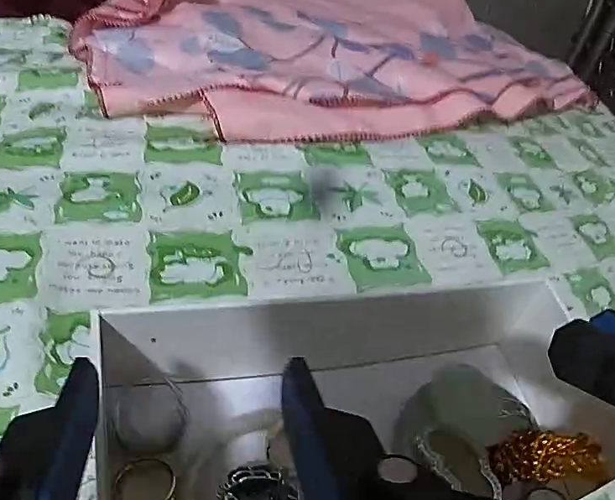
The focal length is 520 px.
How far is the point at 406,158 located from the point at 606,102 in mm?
531

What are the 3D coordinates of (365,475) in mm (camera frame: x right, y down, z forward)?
(11, 37, 79)

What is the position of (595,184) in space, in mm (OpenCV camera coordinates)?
(252, -53, 394)

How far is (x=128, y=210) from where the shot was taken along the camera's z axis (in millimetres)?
245

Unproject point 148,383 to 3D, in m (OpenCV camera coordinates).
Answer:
(-0.057, 0.050, 0.179)

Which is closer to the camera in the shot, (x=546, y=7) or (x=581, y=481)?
(x=581, y=481)

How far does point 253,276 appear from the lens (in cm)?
23.6

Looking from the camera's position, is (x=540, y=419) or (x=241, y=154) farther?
(x=241, y=154)

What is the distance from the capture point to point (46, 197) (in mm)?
236

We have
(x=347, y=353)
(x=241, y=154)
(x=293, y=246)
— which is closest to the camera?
(x=347, y=353)

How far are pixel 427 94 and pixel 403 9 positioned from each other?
0.28m

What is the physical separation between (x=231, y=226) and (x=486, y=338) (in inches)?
5.32

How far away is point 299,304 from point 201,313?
33 mm

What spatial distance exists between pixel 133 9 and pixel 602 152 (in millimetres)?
462

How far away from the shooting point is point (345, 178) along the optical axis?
1.008 feet

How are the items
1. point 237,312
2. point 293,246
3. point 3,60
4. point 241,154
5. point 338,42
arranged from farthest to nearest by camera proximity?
point 338,42 > point 3,60 > point 241,154 > point 293,246 > point 237,312

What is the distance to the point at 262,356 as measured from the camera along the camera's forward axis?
185 mm

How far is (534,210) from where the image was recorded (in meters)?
0.34

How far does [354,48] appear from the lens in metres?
0.41

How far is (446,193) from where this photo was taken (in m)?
0.32

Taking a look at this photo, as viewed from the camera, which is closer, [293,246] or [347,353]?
[347,353]

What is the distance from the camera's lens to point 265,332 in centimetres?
17.5

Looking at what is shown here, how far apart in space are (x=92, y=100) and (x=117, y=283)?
0.533 ft
